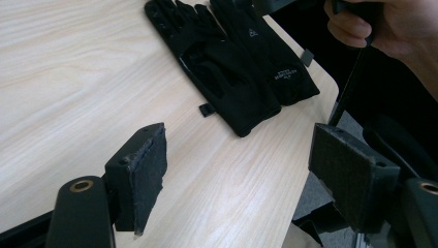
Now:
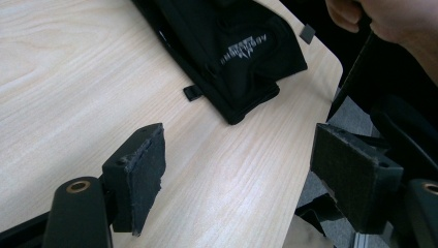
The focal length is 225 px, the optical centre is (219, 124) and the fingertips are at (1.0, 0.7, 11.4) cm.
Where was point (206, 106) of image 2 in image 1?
[218, 121]
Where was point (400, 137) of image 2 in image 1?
[388, 153]
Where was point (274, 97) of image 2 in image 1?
[276, 114]
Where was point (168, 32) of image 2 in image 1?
[187, 58]
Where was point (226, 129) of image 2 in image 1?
[235, 142]
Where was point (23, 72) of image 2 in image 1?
[74, 91]
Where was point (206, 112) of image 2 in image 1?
[217, 126]
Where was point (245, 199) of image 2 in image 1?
[250, 203]
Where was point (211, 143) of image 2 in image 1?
[222, 153]
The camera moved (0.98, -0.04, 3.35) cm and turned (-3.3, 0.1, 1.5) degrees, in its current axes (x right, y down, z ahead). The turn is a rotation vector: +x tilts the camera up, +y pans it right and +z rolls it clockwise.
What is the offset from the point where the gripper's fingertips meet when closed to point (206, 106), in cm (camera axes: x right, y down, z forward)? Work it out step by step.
In image 1: (218, 121)
Lens distortion: small
Corrected for the turn = (218, 121) rotated by (3.3, -0.1, -1.5) degrees = (217, 108)
Disparity in x = 217 − 206 = 11 px
Pixels from centre = 217 − 219 = -2 px
Depth = (focal length × move right − pixels from centre × move ahead) / disparity = (225 × 0.98 − (-2) × 3.35) / 11 = (220.5 − (-6.7)) / 11 = 227.2 / 11 = 20.7 cm
Right of the camera = (x − centre x) × depth / focal length = (206 − 219) × 20.7 / 225 = -1.2 cm
Down from the camera = (y − centre y) × depth / focal length = (106 − 124) × 20.7 / 225 = -1.7 cm
From the fingertips = (right, down, depth) − fingertips = (-1.2, -1.7, 20.7) − (1.0, 0.7, 11.4) = (-2.2, -2.4, 9.3) cm
Between the fingers? no
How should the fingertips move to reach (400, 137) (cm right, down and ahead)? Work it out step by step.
In image 1: (388, 153)
Lens distortion: small
Corrected for the turn = (388, 153) rotated by (3.3, -0.1, -1.5) degrees = (387, 135)
Disparity in x = 387 − 400 = -13 px
Pixels from centre = 387 − 219 = 168 px
Depth = (focal length × move right − pixels from centre × move ahead) / disparity = (225 × 0.98 − 168 × 3.35) / (-13) = (220.5 − 562.8) / (-13) = -342.3 / (-13) = 26.3 cm
Right of the camera ≈ 21.4 cm
Down from the camera ≈ 1.7 cm
From the fingertips = (right, down, depth) − fingertips = (21.4, 1.7, 26.3) − (1.0, 0.7, 11.4) = (20.4, 1.0, 14.9) cm
Between the fingers? no
